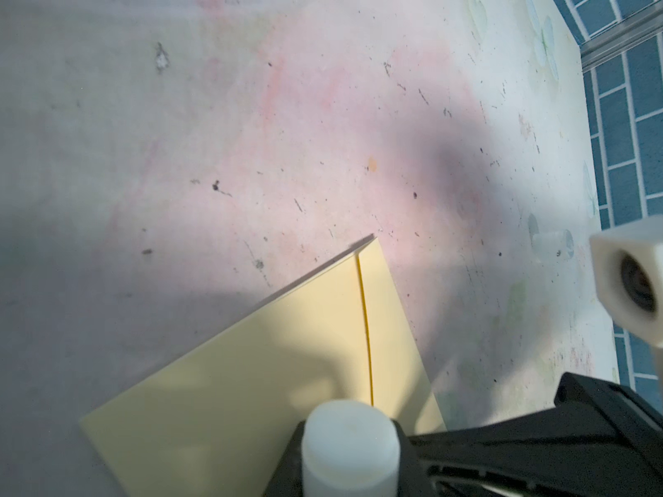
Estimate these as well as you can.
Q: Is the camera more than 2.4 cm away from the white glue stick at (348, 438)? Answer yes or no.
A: yes
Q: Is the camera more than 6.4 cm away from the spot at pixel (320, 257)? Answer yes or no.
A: yes
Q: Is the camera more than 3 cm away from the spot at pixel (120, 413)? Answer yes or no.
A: yes
